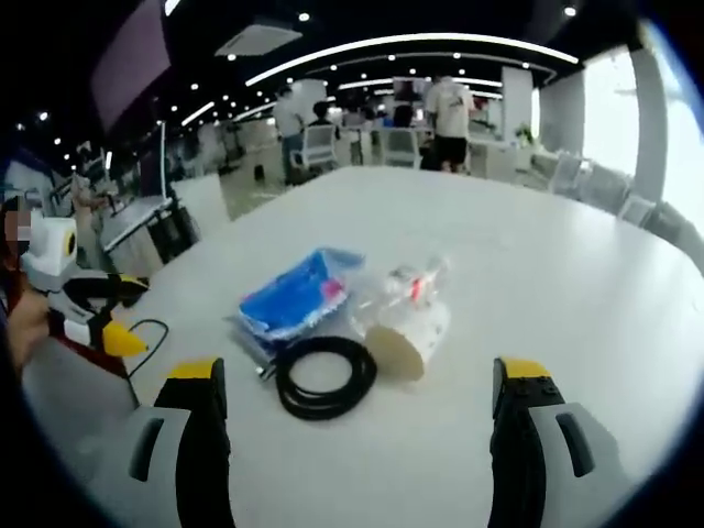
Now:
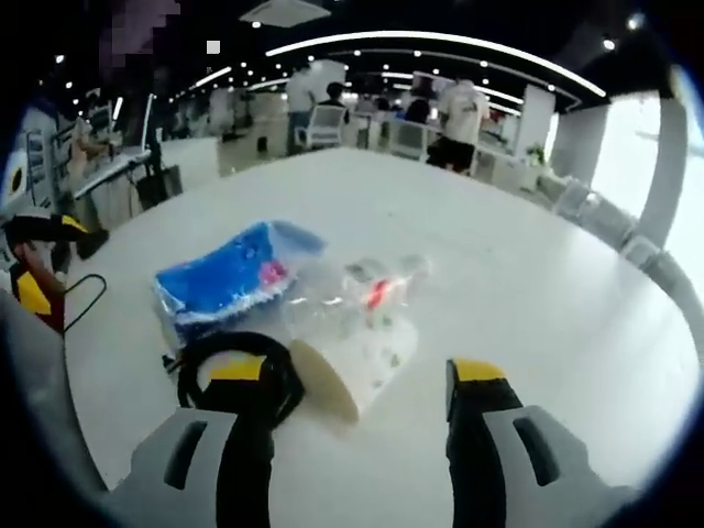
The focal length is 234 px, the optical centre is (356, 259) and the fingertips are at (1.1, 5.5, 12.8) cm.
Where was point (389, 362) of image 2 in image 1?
[435, 330]
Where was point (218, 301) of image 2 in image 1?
[295, 317]
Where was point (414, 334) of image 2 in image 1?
[447, 311]
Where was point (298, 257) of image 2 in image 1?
[348, 273]
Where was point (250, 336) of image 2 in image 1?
[326, 338]
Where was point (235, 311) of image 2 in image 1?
[310, 323]
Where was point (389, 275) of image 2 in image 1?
[421, 274]
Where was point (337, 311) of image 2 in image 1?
[394, 304]
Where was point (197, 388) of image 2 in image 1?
[294, 386]
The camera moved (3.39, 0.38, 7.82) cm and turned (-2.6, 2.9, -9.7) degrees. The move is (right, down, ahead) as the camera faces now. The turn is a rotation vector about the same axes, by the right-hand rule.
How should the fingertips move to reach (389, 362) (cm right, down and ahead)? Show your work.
In image 1: (435, 330)
Lens distortion: small
Corrected for the turn = (435, 330) rotated by (2.6, -2.9, 9.7) degrees = (409, 329)
Shift in y = 329 − 362 = -33 px
Pixels from centre = 329 − 259 = 70 px
Depth = (focal length × move down − pixels from centre × move ahead) ÷ shift = (234 × 0.38 − 70 × 7.82) ÷ (-33) = (88.92 − 547.4) ÷ (-33) = -458.48 ÷ (-33) = 13.9 cm
Right of the camera ≈ 2.1 cm
Down from the camera ≈ 6.6 cm
Offset = (right, down, depth) − fingertips = (2.1, 6.6, 13.9) − (1.1, 5.5, 12.8) = (1.0, 1.1, 1.1) cm
Between the fingers? maybe
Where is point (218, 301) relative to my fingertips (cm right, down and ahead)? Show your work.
In image 1: (295, 317)
Lens distortion: too large to triangulate
Depth by eye ≈ 19.0 cm
Right of the camera ≈ -13.0 cm
Down from the camera ≈ 4.0 cm
Offset = (right, down, depth) − fingertips = (-13.0, 4.0, 19.0) − (1.1, 5.5, 12.8) = (-14.1, -1.5, 6.2) cm
Between the fingers? no
